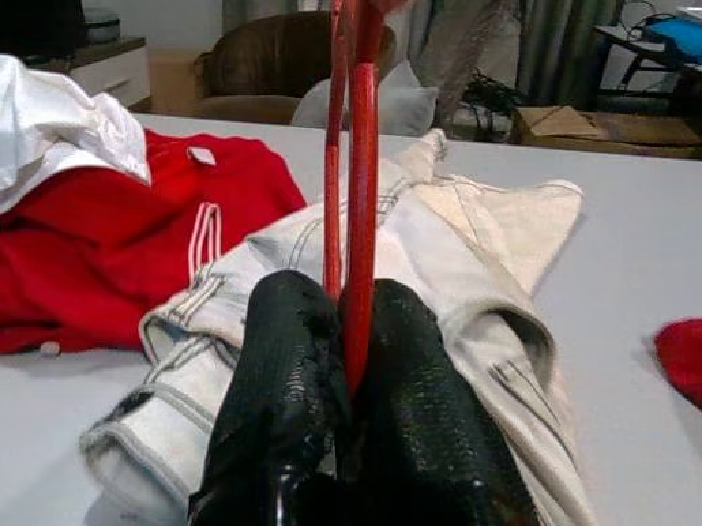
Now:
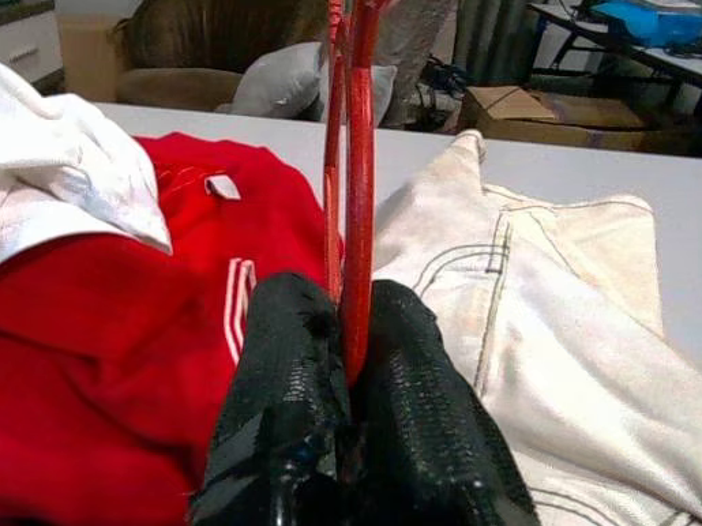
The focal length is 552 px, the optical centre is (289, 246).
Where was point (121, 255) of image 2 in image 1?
[116, 183]
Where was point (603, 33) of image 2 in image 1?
[659, 52]
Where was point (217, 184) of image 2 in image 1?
[197, 153]
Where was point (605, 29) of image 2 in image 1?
[662, 48]
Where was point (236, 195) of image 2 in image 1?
[212, 162]
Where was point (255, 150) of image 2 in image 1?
[248, 141]
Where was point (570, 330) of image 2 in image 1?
[413, 244]
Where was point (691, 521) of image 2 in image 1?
hidden
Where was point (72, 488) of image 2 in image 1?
[74, 310]
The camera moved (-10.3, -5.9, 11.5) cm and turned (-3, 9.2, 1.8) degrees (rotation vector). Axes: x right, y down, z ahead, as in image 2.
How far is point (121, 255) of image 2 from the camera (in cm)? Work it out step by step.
Same point in image 1: (116, 183)
Lens distortion: small
With the camera's turn undone = (116, 183) rotated by (3, -9.2, -1.8) degrees = (8, 156)
Shift in x = 8 − 121 = -113 px
Pixels from centre = 8 − 289 = -281 px
Depth = (focal length × move right − pixels from centre × move ahead) / shift = (552 × (-10.3) − (-281) × 11.5) / (-113) = (-5685.6 − (-3231.5)) / (-113) = -2454.1 / (-113) = 21.7 cm
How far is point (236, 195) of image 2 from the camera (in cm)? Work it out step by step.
Same point in image 1: (212, 162)
Lens distortion: small
With the camera's turn undone = (212, 162) rotated by (3, -9.2, -1.8) degrees = (114, 132)
Shift in x = 114 − 236 = -122 px
Pixels from centre = 114 − 289 = -175 px
Depth = (focal length × move right − pixels from centre × move ahead) / shift = (552 × (-10.3) − (-175) × 11.5) / (-122) = (-5685.6 − (-2012.5)) / (-122) = -3673.1 / (-122) = 30.1 cm
